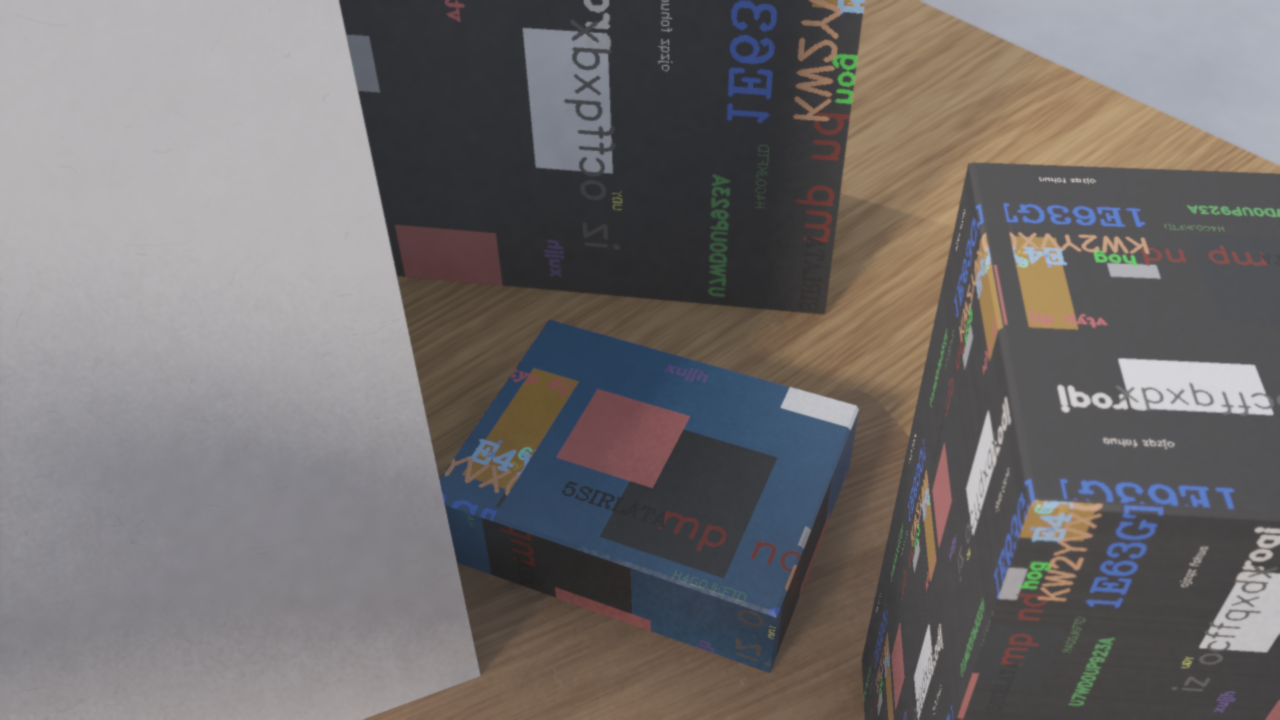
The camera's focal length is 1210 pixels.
What's the range from the camera to the point at (142, 534)? ~218 millimeters
please estimate depth for the box seen at (651, 489) ~299 millimeters
Report the depth value at the point at (1118, 563). ~148 millimeters
Of the point at (519, 182) and the point at (179, 140), which has the smaller depth? the point at (179, 140)
what is distance of the point at (960, 590) to the camera ~179 millimeters
What's the as-the-crow-flies distance from the point at (179, 140) to the box seen at (651, 489)? ~159 millimeters
Estimate depth: the point at (686, 320). ~381 millimeters
